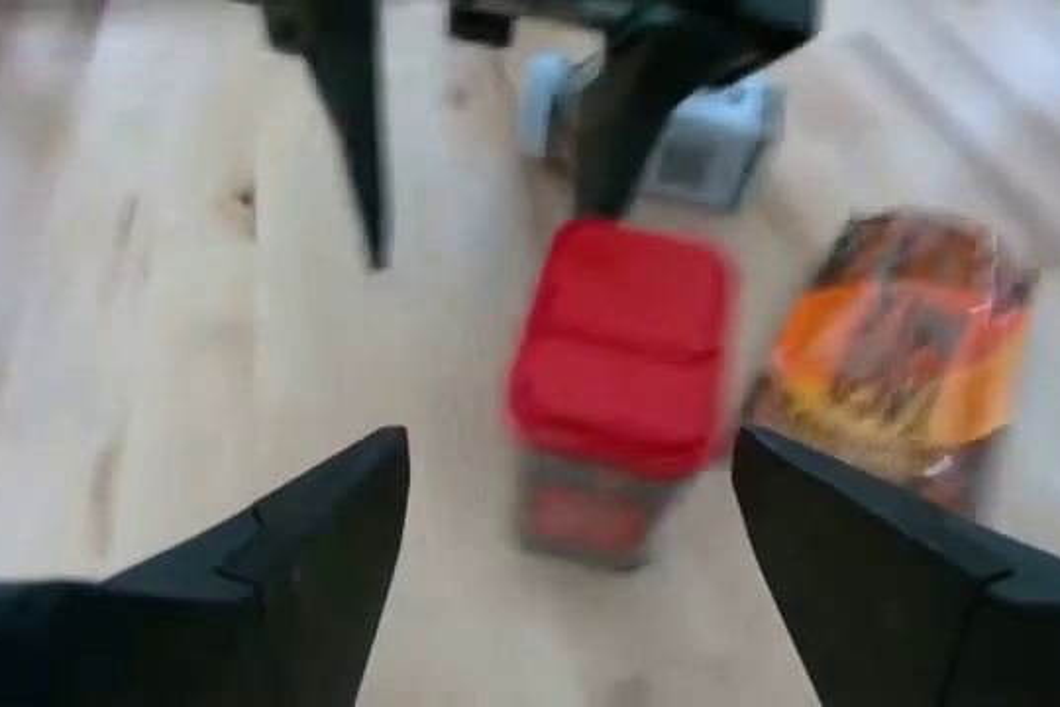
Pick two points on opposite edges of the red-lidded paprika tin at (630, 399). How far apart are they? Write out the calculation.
Physical span ≈ 4.6 cm
Edge pixels: (512, 369), (725, 424)
Span in pixels = √((725 − 512)² + (424 − 369)²) = 220 px
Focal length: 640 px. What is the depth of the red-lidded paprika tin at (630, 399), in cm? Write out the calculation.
Depth = focal length × physical span ÷ span in pixels = 640 × 4.6 ÷ 220 = 13.4 cm
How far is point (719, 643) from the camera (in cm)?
18.4
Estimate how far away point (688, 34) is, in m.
0.173
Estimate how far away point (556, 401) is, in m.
0.129
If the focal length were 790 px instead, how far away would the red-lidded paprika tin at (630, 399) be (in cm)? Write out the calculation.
Depth = focal length × physical span ÷ span in pixels = 790 × 4.6 ÷ 220 = 16.5 cm
